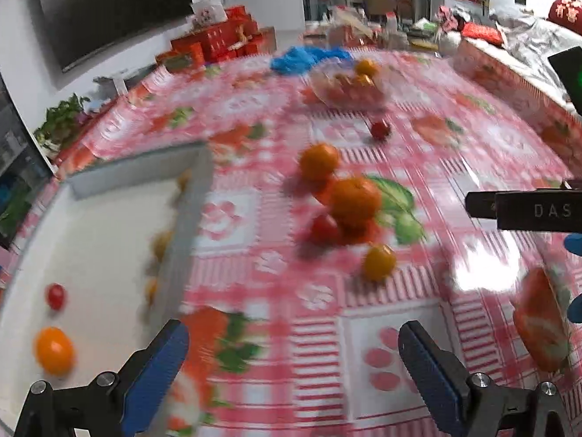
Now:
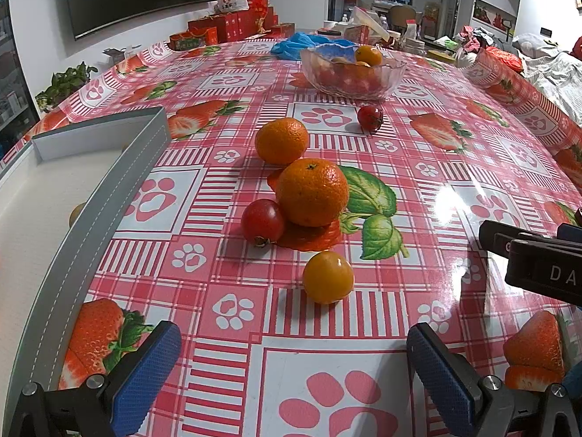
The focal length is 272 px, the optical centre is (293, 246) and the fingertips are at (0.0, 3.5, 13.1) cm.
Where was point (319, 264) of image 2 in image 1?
[372, 254]
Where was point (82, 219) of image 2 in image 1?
[175, 245]
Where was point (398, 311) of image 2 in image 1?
[429, 278]
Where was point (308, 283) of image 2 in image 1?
[365, 268]
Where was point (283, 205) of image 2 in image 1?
[336, 214]
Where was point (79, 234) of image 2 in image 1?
[177, 257]
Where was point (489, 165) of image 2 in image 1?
[481, 155]
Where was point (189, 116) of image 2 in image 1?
[222, 143]
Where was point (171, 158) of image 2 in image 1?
[222, 183]
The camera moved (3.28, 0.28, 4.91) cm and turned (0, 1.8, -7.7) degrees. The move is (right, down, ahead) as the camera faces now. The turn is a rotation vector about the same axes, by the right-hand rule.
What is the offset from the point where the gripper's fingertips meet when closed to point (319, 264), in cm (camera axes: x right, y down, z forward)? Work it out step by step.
Match in image 1: (372, 254)
Lens distortion: too large to triangulate
Depth ≈ 11.5 cm
Right of the camera = (x - centre x) · depth / focal length = (319 - 293) · 11.5 / 272 = 1.1 cm
Down from the camera = (y - centre y) · depth / focal length = (264 - 246) · 11.5 / 272 = 0.8 cm
Offset = (right, down, depth) - fingertips = (1.1, 0.8, 11.5) - (0.0, 3.5, 13.1) = (1.1, -2.7, -1.6) cm
Between the fingers? no
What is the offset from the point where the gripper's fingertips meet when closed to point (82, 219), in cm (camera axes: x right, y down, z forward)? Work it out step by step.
Match in image 1: (175, 245)
Lens distortion: too large to triangulate
Depth ≈ 11.4 cm
Right of the camera ≈ -11.4 cm
Down from the camera ≈ -1.4 cm
Offset = (right, down, depth) - fingertips = (-11.4, -1.4, 11.4) - (0.0, 3.5, 13.1) = (-11.4, -4.9, -1.7) cm
Between the fingers? no
